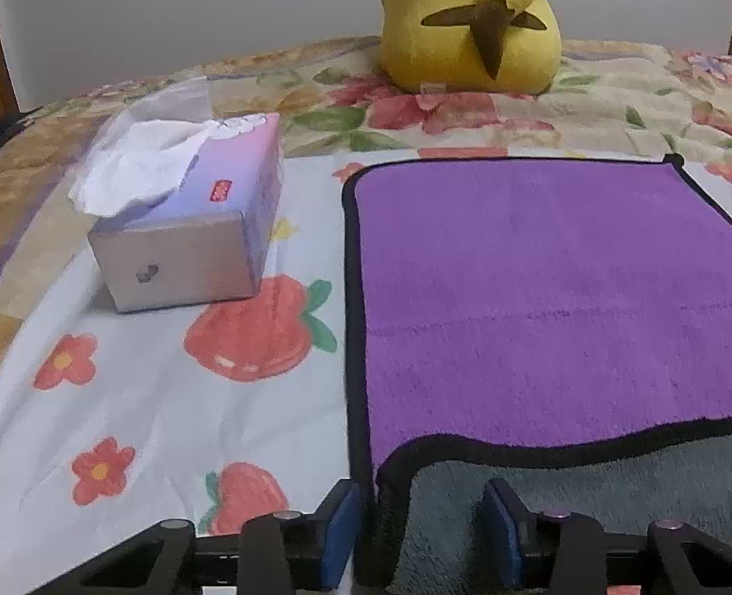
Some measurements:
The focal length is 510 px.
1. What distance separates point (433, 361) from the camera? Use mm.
I'd say 223 millimetres.
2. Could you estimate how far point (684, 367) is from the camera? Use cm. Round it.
It's roughly 21 centimetres from the lens.
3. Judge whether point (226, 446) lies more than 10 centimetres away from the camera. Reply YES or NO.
YES.
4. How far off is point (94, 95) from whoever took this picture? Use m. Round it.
0.71 metres or so.
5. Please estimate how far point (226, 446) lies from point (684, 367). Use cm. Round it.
Around 21 centimetres.
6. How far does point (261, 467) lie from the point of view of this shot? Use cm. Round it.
Approximately 19 centimetres.
